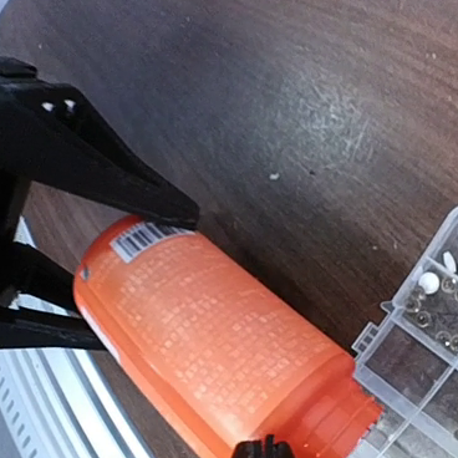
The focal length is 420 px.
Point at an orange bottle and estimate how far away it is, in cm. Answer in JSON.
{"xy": [227, 360], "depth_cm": 10.5}
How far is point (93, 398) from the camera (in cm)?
23.3
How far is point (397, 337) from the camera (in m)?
0.156
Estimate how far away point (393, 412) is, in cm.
15.0
